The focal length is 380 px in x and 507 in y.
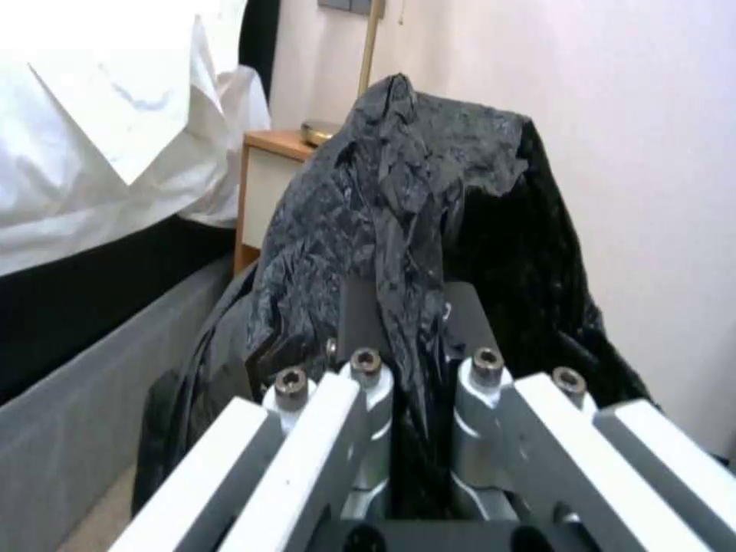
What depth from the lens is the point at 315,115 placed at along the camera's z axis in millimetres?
998

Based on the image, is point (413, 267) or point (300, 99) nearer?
point (413, 267)

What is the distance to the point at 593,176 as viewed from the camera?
2.944ft

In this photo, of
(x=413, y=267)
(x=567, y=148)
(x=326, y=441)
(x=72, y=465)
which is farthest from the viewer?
(x=567, y=148)

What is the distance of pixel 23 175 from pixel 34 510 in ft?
1.06

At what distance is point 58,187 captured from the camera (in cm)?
38.6

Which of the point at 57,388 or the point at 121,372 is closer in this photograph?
the point at 57,388

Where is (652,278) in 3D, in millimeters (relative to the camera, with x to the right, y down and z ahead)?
(708, 7, 919)

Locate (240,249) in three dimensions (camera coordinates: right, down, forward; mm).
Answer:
(-256, -39, 758)

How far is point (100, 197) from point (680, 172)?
1126 millimetres

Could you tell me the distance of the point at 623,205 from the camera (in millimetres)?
897

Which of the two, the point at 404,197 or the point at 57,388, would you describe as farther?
the point at 57,388

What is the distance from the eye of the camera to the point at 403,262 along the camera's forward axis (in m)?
0.11

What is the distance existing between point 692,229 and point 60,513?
1284 mm

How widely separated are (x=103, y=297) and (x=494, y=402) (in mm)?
610

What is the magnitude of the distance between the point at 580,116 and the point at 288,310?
0.96 metres

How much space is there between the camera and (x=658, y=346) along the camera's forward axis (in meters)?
0.95

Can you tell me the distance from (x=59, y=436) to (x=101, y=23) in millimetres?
387

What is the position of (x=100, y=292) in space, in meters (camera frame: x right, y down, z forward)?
(-0.380, 0.019, 0.530)

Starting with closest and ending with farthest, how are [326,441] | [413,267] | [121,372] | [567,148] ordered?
[326,441] → [413,267] → [121,372] → [567,148]

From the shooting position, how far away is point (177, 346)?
2.315 ft

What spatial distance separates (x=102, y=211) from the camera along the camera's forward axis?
442mm

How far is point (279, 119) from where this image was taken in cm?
102.2
